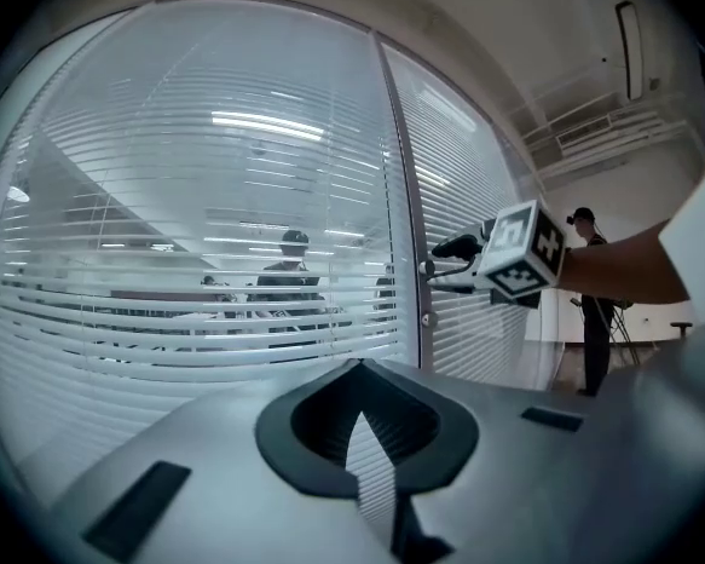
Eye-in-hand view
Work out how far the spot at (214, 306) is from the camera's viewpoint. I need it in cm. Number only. 19.7
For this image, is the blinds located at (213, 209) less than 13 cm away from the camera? No
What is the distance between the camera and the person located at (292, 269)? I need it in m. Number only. 0.246
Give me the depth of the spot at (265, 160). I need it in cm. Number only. 23.3
